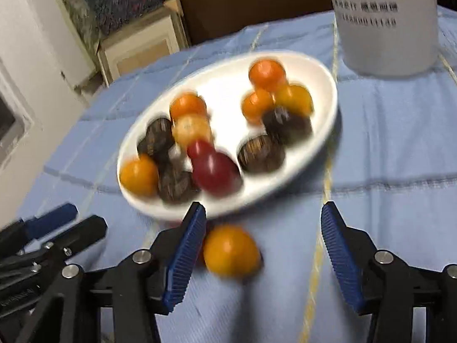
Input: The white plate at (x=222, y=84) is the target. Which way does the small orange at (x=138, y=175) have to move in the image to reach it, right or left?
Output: Right.
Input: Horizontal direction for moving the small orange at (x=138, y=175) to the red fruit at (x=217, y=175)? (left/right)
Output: Right.
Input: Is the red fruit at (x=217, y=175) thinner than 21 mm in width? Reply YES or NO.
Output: NO.
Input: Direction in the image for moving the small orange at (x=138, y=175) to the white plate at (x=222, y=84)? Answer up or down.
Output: Up.
